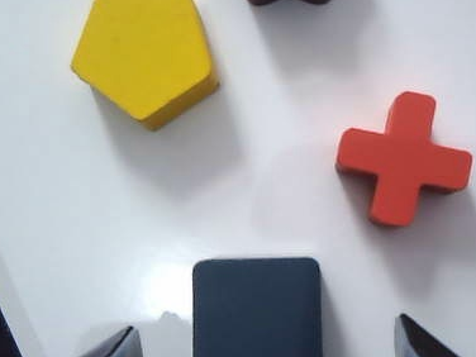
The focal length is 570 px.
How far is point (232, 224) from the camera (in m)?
0.161
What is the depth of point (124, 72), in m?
0.149
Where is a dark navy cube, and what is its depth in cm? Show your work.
Location: (257, 306)
Endpoints: (194, 323), (320, 323)
Apparent span = 320 − 194 = 126 px
Physical span ≈ 3.2 cm
Distance from the camera = focal length × physical span / apparent span = 570 × 3.2 / 126 = 14.5 cm
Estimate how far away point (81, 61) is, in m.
0.149
